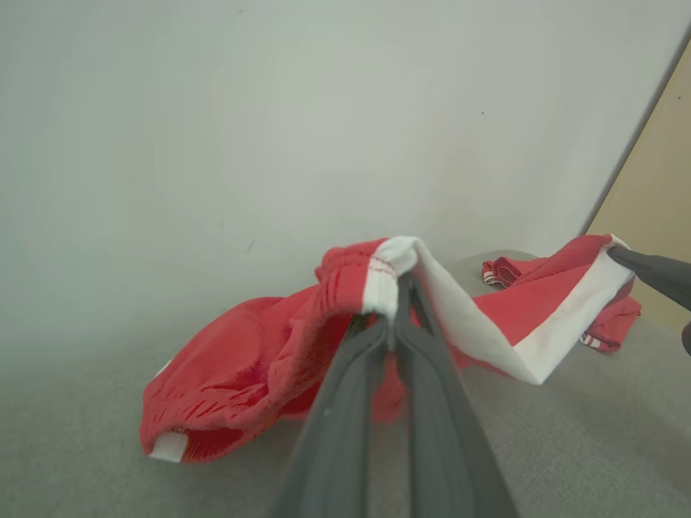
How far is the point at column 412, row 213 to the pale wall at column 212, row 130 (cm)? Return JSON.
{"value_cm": 34.2}
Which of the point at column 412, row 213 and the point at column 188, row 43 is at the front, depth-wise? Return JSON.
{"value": "point at column 188, row 43"}
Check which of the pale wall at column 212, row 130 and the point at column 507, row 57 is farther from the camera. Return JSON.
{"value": "point at column 507, row 57"}
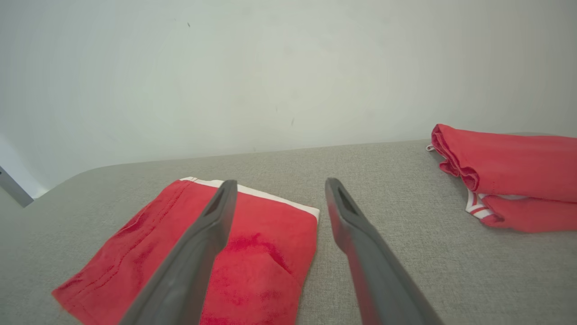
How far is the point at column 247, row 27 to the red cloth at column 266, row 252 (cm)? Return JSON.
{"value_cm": 47.6}
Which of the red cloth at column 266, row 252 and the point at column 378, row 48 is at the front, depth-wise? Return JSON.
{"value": "red cloth at column 266, row 252"}
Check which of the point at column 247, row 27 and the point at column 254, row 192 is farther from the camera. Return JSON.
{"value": "point at column 247, row 27"}
